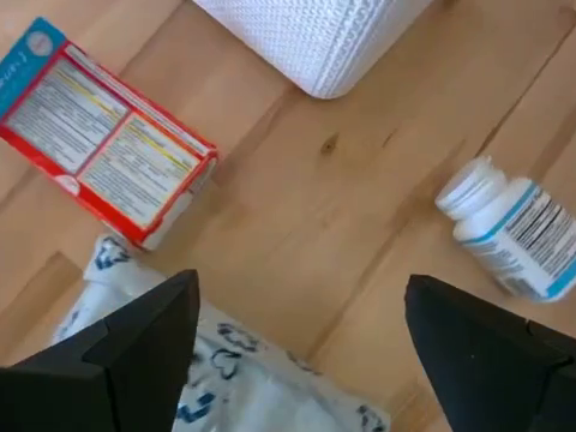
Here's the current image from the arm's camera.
### Which is at less depth: point (552, 79) or point (137, 357)?
Point (137, 357).

### Depth to point (509, 148), please. Answer in mm.
280 mm.

### Now find how far point (552, 79) is from point (261, 366). Answer in mm.
286 mm.

### Which is further off, point (29, 102) or point (426, 160)?
Point (426, 160).

### What's the z-distance of point (261, 366) from the camera? Answer in mm.
198 mm.

### What distance is point (331, 358) from the camera at? Answer in mm.
249 mm.

### how far between point (509, 148) and point (137, 357)
Answer in mm.
290 mm.

